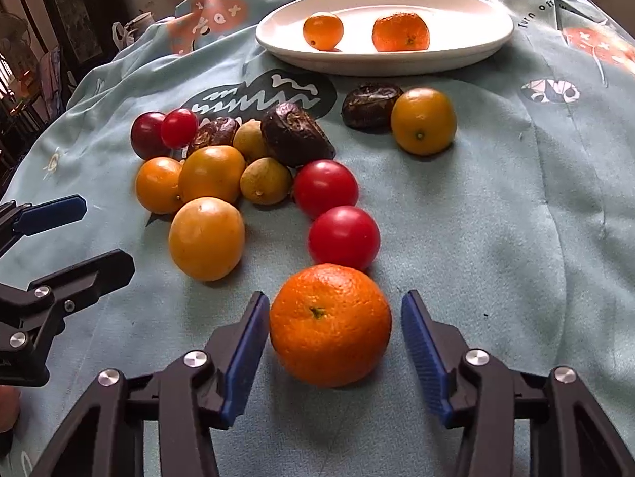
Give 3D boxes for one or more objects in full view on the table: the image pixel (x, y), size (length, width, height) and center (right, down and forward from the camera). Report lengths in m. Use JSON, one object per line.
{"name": "yellow tomato", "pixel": [206, 236], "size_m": [0.037, 0.028, 0.029], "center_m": [-0.049, 0.004, 0.139]}

